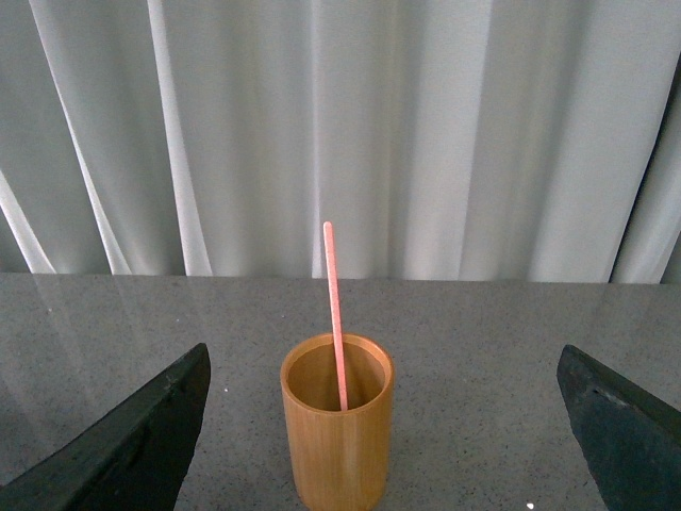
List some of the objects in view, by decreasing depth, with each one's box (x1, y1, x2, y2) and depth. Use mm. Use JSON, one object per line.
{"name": "gray curtain", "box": [0, 0, 681, 282], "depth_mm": 534}
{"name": "pink stick", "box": [323, 221, 348, 411], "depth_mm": 329}
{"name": "orange cup", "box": [280, 333, 395, 511], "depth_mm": 297}

